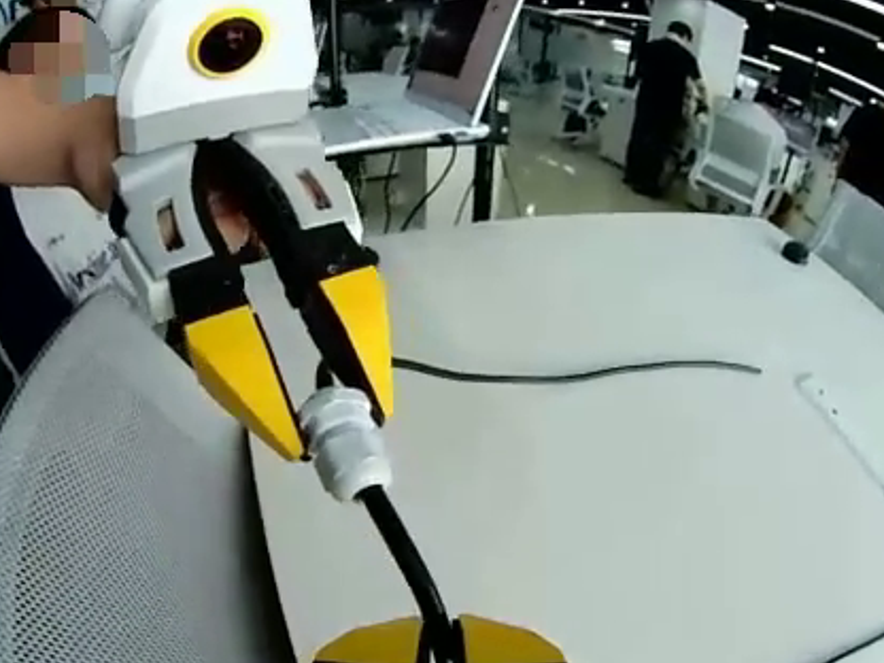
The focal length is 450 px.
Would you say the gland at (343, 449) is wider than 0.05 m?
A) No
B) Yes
A
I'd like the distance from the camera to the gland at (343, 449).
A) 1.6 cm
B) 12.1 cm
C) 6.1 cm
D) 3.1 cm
B
